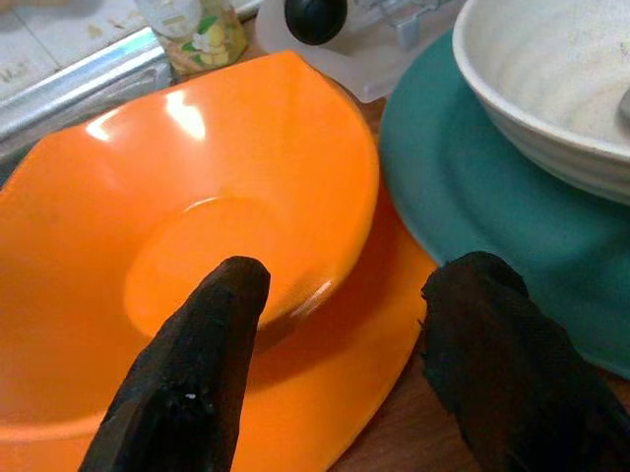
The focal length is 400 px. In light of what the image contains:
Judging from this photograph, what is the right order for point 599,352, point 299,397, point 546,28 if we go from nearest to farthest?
point 599,352 < point 299,397 < point 546,28

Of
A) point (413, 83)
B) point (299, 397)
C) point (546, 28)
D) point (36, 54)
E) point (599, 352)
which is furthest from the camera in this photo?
point (36, 54)

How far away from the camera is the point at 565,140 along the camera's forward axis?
0.331ft

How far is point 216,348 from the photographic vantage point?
0.067 meters

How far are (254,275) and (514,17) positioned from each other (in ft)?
0.540

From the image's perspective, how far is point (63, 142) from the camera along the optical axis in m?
0.225

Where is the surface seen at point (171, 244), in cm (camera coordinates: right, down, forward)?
(-8.0, 0.7, 22.3)

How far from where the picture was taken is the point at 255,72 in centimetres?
21.4

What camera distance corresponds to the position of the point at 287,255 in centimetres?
18.8

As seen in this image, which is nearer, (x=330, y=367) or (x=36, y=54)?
(x=330, y=367)

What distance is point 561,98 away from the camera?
17.8 cm

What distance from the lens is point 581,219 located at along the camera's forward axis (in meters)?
0.152

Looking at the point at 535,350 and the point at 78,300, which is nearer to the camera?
the point at 535,350

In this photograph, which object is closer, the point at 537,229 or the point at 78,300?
the point at 537,229

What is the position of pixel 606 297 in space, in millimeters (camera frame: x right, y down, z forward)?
(92, 21, 124)

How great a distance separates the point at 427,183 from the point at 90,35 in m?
0.485

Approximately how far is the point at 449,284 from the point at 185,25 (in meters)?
0.377

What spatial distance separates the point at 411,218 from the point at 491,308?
9.1 centimetres

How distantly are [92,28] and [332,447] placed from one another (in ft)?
1.745

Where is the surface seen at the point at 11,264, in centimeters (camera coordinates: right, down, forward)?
(-14.5, 1.6, 18.8)

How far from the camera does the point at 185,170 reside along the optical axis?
231mm

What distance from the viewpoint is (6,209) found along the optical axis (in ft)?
0.664

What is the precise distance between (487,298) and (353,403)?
8.2 cm
